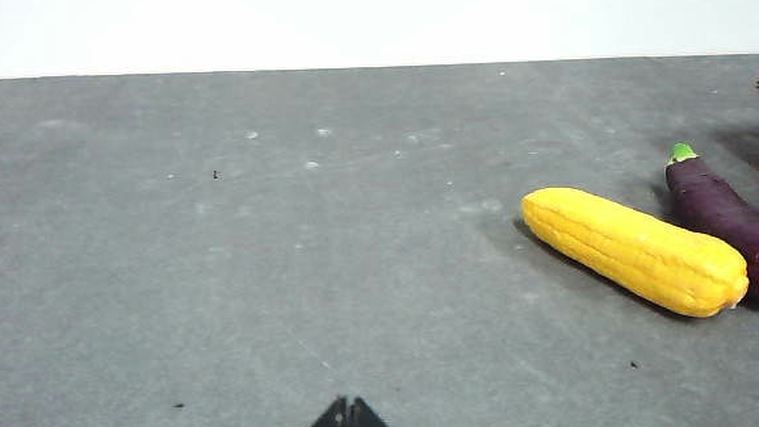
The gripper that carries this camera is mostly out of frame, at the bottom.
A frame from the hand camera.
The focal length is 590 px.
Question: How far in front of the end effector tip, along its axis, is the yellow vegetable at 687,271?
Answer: approximately 17.4 centimeters

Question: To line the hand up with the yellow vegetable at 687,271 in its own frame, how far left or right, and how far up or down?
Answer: 17.1 centimeters to the right and 2.2 centimeters down

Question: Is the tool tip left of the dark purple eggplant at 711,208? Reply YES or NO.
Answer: YES

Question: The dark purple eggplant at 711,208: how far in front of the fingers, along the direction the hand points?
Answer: approximately 23.7 centimeters

